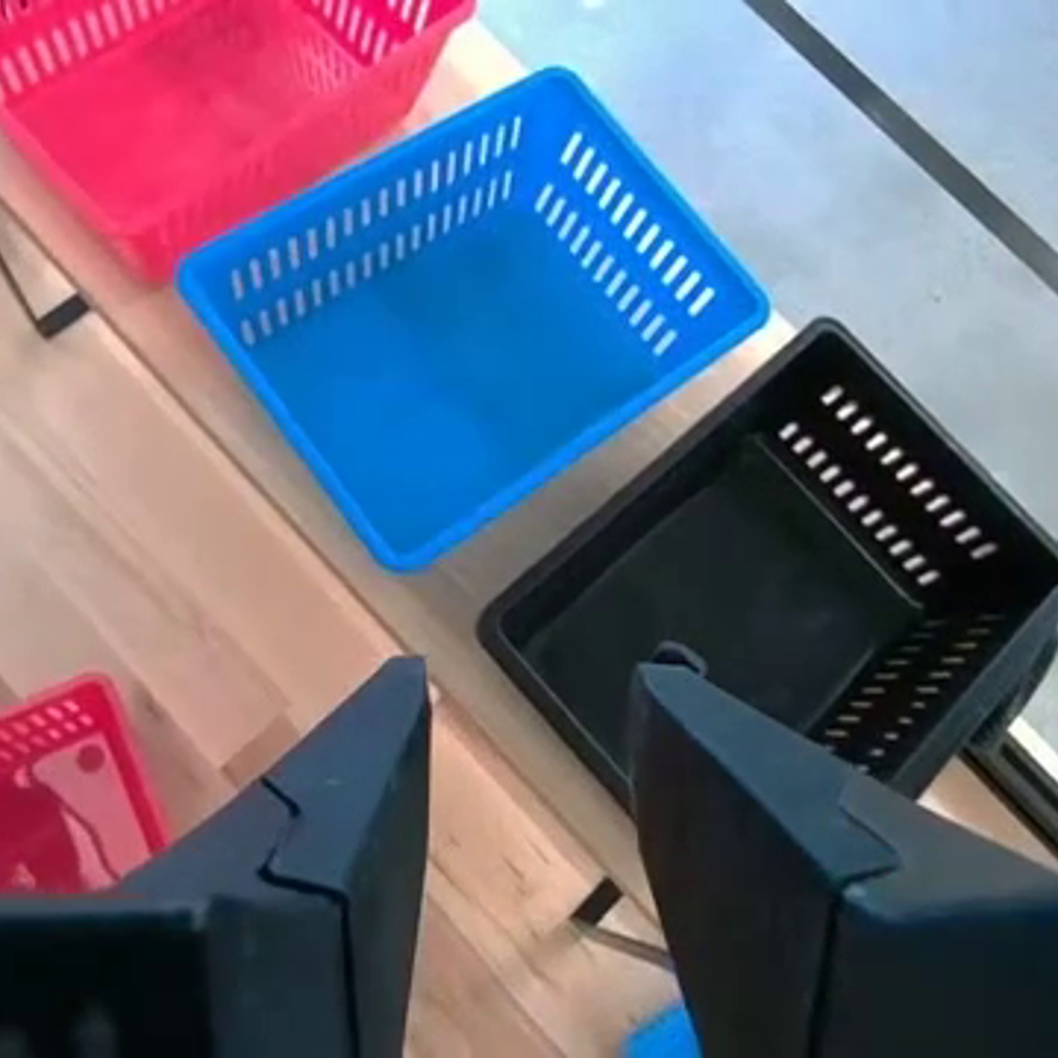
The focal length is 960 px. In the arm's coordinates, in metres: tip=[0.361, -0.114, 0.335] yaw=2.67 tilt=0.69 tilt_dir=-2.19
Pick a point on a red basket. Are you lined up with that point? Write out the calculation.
Red basket: pixel (180, 107)
Where the gripper would land, going straight down: (377, 814)
Offset right in the image ≈ -0.088 m
Offset up in the image ≈ 0.249 m
Image right, in the arm's axes = (cos(yaw), sin(yaw)) = (cos(2.67), sin(2.67)) = (-0.891, 0.454)
Image up, in the arm's axes = (-sin(yaw), cos(yaw)) = (-0.454, -0.891)
Move = offset right × image right + offset up × image up = -0.088 × (-0.891, 0.454) + 0.249 × (-0.454, -0.891) = (-0.035, -0.262) m
New position = tip + move = (0.361, -0.114) + (-0.035, -0.262) = (0.326, -0.376) m
Length of the move = √((-0.035)² + (-0.262)²) = 0.264 m
Lined up (within 0.02 m)? 0.264 ≥ 0.02, so no
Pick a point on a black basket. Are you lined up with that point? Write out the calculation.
Black basket: pixel (815, 556)
Where the gripper would land, going straight down: (377, 814)
Offset right in the image ≈ 0.146 m
Offset up in the image ≈ 0.083 m
Image right, in the arm's axes = (cos(yaw), sin(yaw)) = (cos(2.67), sin(2.67)) = (-0.891, 0.454)
Image up, in the arm's axes = (-sin(yaw), cos(yaw)) = (-0.454, -0.891)
Move = offset right × image right + offset up × image up = 0.146 × (-0.891, 0.454) + 0.083 × (-0.454, -0.891) = (-0.168, -0.008) m
New position = tip + move = (0.361, -0.114) + (-0.168, -0.008) = (0.193, -0.122) m
Length of the move = √((-0.168)² + (-0.008)²) = 0.168 m
Lined up (within 0.02 m)? 0.168 ≥ 0.02, so no
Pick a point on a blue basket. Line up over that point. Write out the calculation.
Blue basket: pixel (468, 304)
Where the gripper would land, going straight down: (377, 814)
Offset right in the image ≈ 0.022 m
Offset up in the image ≈ 0.173 m
Image right, in the arm's axes = (cos(yaw), sin(yaw)) = (cos(2.67), sin(2.67)) = (-0.891, 0.454)
Image up, in the arm's axes = (-sin(yaw), cos(yaw)) = (-0.454, -0.891)
Move = offset right × image right + offset up × image up = 0.022 × (-0.891, 0.454) + 0.173 × (-0.454, -0.891) = (-0.098, -0.144) m
New position = tip + move = (0.361, -0.114) + (-0.098, -0.144) = (0.263, -0.258) m
Length of the move = √((-0.098)² + (-0.144)²) = 0.174 m
Lined up already (within 0.02 m)? 0.174 ≥ 0.02, so no
